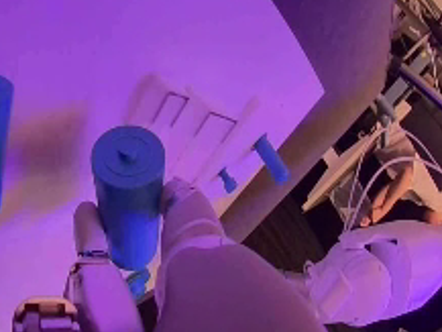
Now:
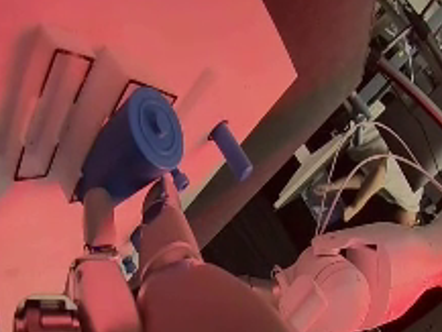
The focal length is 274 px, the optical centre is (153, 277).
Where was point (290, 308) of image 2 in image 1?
[319, 296]
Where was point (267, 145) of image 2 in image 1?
[300, 151]
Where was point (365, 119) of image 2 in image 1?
[390, 120]
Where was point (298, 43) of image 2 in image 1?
[324, 66]
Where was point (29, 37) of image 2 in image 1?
[146, 80]
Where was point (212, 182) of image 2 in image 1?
[251, 184]
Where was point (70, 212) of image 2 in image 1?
hidden
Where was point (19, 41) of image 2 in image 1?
[140, 83]
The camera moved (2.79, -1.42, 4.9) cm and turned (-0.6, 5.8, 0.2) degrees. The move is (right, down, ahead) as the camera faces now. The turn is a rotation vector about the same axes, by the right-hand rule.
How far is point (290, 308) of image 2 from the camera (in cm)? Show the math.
Same point in image 1: (319, 296)
Lens distortion: too large to triangulate
Estimated depth ≈ 29.7 cm
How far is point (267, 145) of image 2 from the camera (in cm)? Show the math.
Same point in image 1: (300, 151)
Lens distortion: too large to triangulate
Estimated depth ≈ 40.5 cm
